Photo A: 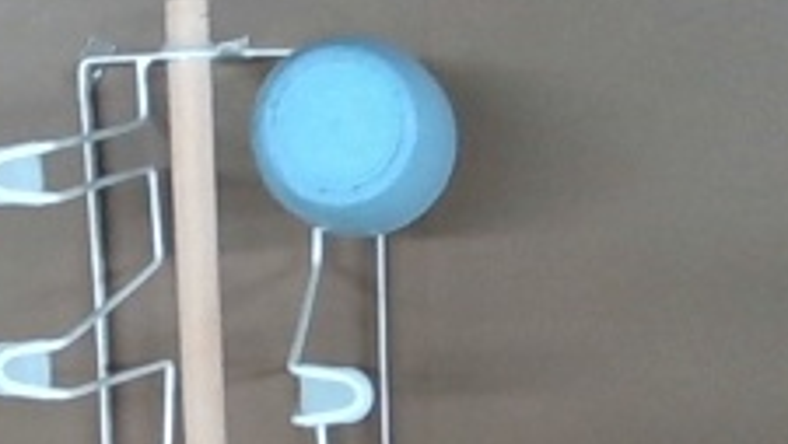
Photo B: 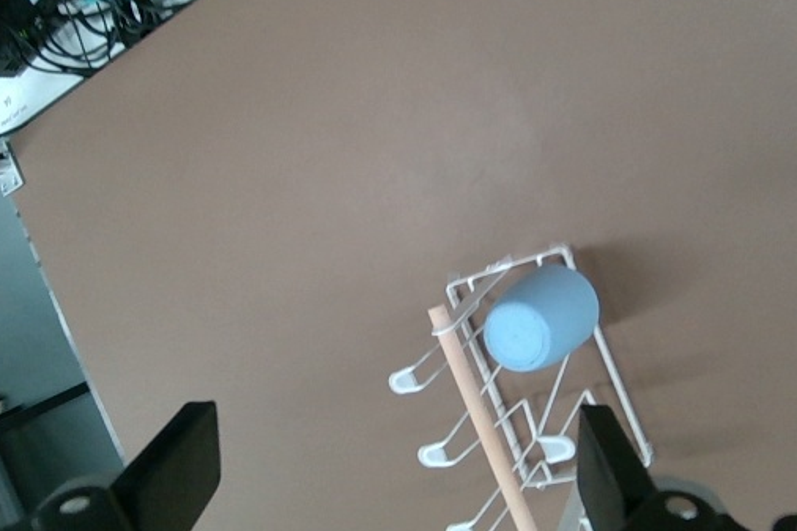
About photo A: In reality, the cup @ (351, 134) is 7.3 centimetres wide.
